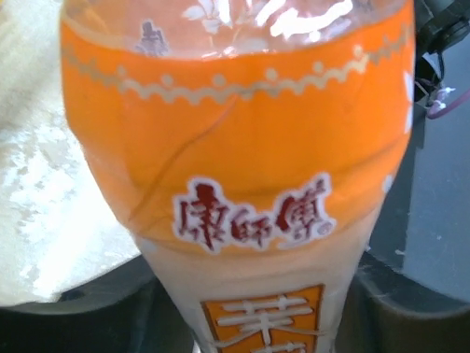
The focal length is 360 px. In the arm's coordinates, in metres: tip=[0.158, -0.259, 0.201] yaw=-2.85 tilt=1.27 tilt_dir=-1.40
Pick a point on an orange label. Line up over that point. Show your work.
Orange label: pixel (264, 335)
Going straight down, the gripper lands at: (192, 274)
Offset right in the picture ≈ -0.018 m, ignoring height (the point only appears right of the landing spot because of the viewpoint)
Offset up in the picture ≈ -0.039 m
Picture right, in the arm's axes = (cos(yaw), sin(yaw)) = (cos(-2.85), sin(-2.85)) = (-0.958, -0.287)
Picture up, in the arm's axes = (-sin(yaw), cos(yaw)) = (0.287, -0.958)
Move = offset right × picture right + offset up × picture up = -0.018 × (-0.958, -0.287) + (-0.039) × (0.287, -0.958) = (0.006, 0.043) m
Target = tip + move = (0.158, -0.259) + (0.006, 0.043) = (0.164, -0.216) m
Length of the move = √(0.006² + 0.043²) = 0.043 m
Lined up before moving (within 0.02 m)? 0.043 ≥ 0.02, so no
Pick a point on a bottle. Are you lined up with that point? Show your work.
Bottle: pixel (237, 81)
Going straight down, the gripper lands at: (192, 274)
Offset right in the picture ≈ -0.038 m, ignoring height (the point only appears right of the landing spot because of the viewpoint)
Offset up in the picture ≈ -0.008 m, ignoring height (the point only appears above the landing spot because of the viewpoint)
Picture right, in the arm's axes = (cos(yaw), sin(yaw)) = (cos(-2.85), sin(-2.85)) = (-0.958, -0.287)
Picture up, in the arm's axes = (-sin(yaw), cos(yaw)) = (0.287, -0.958)
Move = offset right × picture right + offset up × picture up = -0.038 × (-0.958, -0.287) + (-0.008) × (0.287, -0.958) = (0.034, 0.019) m
Target = tip + move = (0.158, -0.259) + (0.034, 0.019) = (0.192, -0.240) m
Length of the move = √(0.034² + 0.019²) = 0.039 m
Lined up (within 0.02 m)? 0.039 ≥ 0.02, so no
